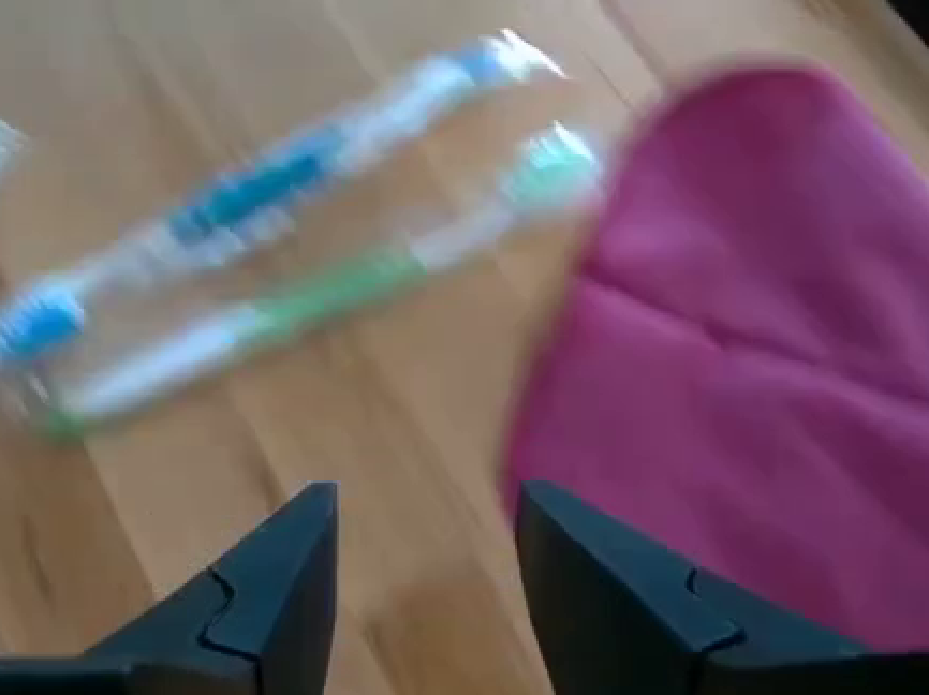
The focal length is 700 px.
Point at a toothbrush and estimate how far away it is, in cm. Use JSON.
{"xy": [552, 174], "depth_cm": 22.9}
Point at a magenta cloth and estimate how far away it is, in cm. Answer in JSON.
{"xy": [784, 404], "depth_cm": 20.4}
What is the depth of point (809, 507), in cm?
19.6
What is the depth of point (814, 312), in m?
0.210
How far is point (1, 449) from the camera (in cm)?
19.8
